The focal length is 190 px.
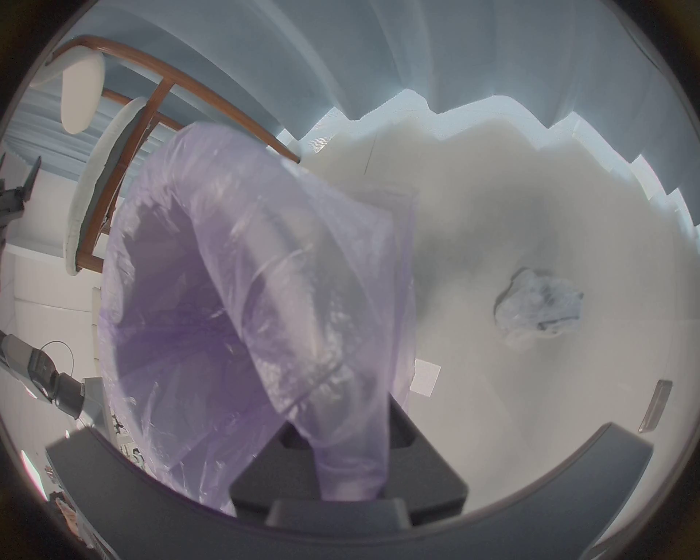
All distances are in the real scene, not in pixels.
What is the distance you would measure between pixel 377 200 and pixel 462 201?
6.00 inches

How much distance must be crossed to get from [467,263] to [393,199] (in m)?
0.171

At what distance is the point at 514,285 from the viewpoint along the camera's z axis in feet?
0.720

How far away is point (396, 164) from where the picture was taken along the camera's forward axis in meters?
0.342

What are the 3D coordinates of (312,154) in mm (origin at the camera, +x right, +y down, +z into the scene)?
(-94, -330, 437)

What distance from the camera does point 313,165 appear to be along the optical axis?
436mm

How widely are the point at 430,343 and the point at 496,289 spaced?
132 mm

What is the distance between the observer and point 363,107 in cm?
32.3

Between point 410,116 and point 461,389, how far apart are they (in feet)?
1.821

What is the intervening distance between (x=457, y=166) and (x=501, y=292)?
23.8 cm

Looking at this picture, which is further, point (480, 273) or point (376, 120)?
point (376, 120)

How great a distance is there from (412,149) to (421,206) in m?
0.140

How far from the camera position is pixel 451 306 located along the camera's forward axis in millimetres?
266

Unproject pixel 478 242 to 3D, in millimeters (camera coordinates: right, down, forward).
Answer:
(207, -59, 260)

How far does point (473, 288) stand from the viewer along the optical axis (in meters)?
0.255

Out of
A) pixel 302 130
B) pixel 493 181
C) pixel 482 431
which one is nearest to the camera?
pixel 482 431

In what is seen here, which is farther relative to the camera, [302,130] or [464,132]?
[302,130]

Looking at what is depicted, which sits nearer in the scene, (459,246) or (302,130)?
(459,246)

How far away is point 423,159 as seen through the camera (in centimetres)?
31.7

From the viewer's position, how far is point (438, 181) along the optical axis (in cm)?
30.0

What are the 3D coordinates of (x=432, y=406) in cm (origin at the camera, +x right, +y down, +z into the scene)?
(13.0, 19.7, 24.3)

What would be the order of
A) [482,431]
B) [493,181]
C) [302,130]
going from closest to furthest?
[482,431], [493,181], [302,130]

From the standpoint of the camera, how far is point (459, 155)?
28.6 cm
